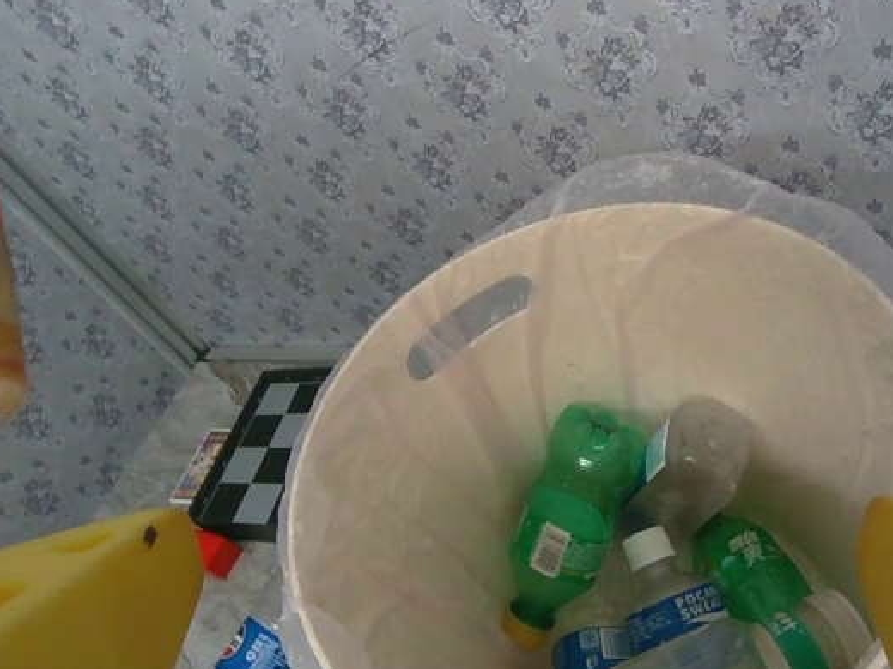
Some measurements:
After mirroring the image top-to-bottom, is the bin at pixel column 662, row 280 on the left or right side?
right

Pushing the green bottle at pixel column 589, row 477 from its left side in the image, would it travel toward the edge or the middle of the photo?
the edge

